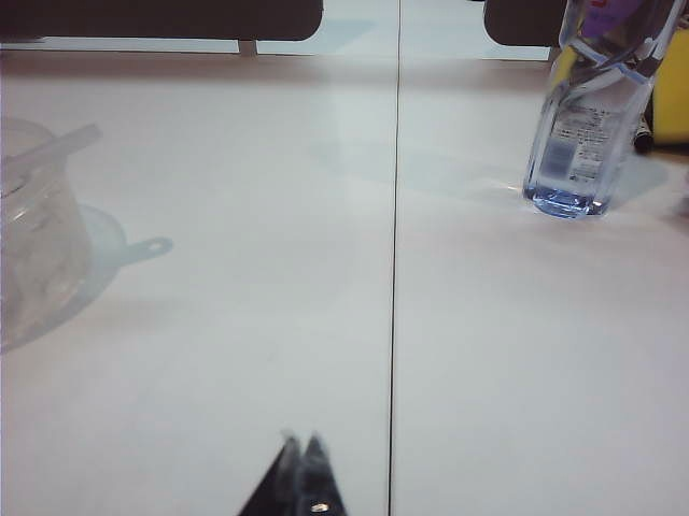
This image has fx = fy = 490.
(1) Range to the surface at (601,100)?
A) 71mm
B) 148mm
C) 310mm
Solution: C
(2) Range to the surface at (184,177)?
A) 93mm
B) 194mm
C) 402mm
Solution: C
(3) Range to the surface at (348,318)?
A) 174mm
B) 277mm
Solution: B
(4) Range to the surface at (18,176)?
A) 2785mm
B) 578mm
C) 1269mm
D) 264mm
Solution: D
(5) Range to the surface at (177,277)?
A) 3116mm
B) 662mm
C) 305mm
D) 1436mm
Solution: C
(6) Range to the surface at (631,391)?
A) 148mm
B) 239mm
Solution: B
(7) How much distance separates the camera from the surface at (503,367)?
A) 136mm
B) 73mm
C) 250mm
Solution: C
